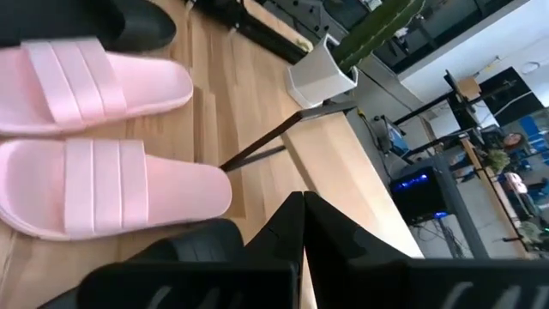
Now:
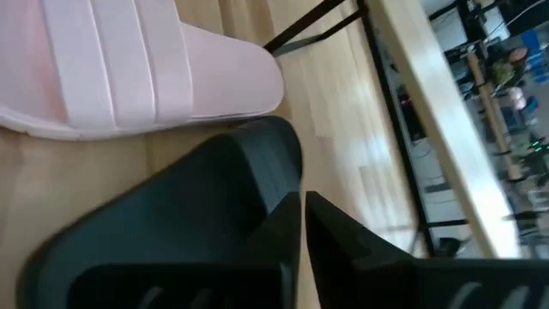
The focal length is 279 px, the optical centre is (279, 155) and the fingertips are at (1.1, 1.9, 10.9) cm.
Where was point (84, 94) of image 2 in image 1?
[77, 215]
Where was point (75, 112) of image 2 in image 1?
[69, 225]
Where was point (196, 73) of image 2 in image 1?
[155, 195]
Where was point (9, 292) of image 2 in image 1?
out of view
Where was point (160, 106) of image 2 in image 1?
[125, 219]
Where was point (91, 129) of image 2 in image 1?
[77, 234]
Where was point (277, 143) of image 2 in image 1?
[213, 243]
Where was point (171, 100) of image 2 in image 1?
[132, 215]
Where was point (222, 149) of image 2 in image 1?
[161, 252]
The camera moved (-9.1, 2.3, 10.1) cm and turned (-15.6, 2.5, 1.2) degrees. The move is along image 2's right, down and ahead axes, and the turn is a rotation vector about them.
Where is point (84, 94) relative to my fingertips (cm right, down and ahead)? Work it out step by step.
In image 1: (77, 215)
Lens distortion: small
Without the rotation = (77, 215) rotated by (15.6, -2.5, -1.2) degrees = (63, 143)
Disparity in y = 143 - 94 = 49 px
Pixels from centre = 143 - 155 = -12 px
Depth = (focal length * move down - pixels from centre * move ahead) / disparity = (279 * 2.3 - (-12) * 10.1) / 49 = (641.7 - (-121.2)) / 49 = 762.9 / 49 = 15.6 cm
Right of the camera: about -11.1 cm
Down from the camera: about -3.4 cm
Offset = (right, down, depth) - fingertips = (-11.1, -3.4, 15.6) - (1.1, 1.9, 10.9) = (-12.2, -5.3, 4.7) cm
Between the fingers? no
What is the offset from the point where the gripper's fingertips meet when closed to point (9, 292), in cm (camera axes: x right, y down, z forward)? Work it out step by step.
In image 1: out of view, so can't triangulate
Depth: about 14.0 cm
Right of the camera: about -13.7 cm
Down from the camera: about 6.9 cm
Offset = (right, down, depth) - fingertips = (-13.7, 6.9, 14.0) - (1.1, 1.9, 10.9) = (-14.8, 5.0, 3.1) cm
Between the fingers? no
